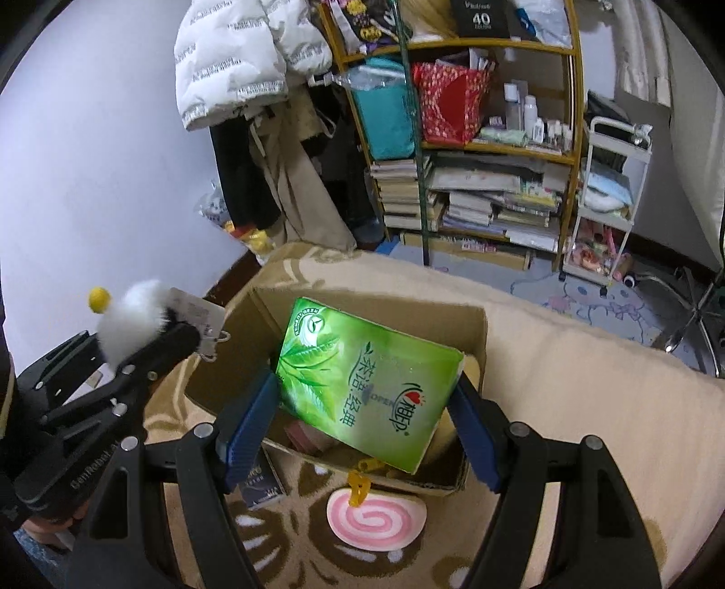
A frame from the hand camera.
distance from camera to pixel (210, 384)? From where the picture was taken, pixel (210, 384) is about 24.1 centimeters away.
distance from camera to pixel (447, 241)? From where the picture was taken, pixel (447, 241) is about 99.0 centimeters away.
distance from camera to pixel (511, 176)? From where the picture was taken, pixel (511, 176) is about 72.9 centimeters away.
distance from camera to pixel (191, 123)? From where the picture was taken, pixel (191, 123) is about 50.1 centimeters away.
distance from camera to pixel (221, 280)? From where the picture was taken, pixel (221, 280) is about 117.3 centimeters away.
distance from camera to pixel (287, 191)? From where the picture was taken, pixel (287, 191) is about 95.0 centimeters away.
